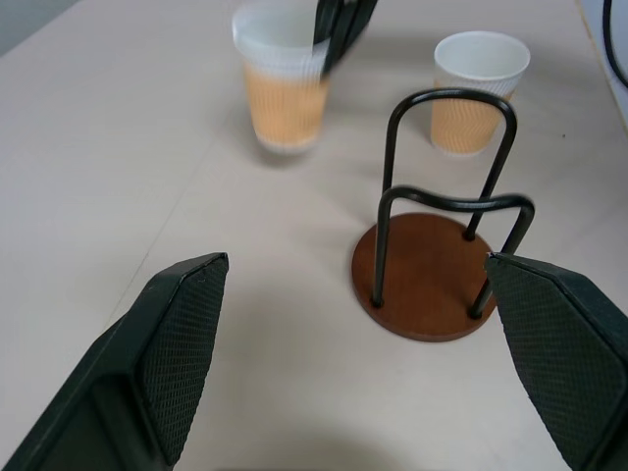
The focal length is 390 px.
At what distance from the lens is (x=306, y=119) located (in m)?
0.303

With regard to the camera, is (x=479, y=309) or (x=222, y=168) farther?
(x=222, y=168)

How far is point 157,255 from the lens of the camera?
31.9 centimetres

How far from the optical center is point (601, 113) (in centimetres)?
37.3

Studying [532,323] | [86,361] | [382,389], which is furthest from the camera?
[382,389]

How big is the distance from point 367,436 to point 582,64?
45.2 cm

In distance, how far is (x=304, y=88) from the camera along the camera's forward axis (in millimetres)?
276

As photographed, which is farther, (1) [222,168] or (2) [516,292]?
(1) [222,168]

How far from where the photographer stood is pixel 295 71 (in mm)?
261

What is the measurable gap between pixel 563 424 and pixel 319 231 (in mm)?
254

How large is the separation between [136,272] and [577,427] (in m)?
0.308

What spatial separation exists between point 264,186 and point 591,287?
0.302 meters

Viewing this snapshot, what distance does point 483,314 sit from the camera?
0.832 feet

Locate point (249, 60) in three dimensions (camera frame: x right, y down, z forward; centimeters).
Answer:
(-4.5, -12.4, 26.9)

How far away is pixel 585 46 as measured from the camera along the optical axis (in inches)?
17.36

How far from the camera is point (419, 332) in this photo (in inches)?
9.89

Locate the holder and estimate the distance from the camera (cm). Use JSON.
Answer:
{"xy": [426, 285], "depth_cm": 27.1}

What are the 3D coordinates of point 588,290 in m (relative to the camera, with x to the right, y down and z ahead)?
(0.052, 0.010, 0.072)
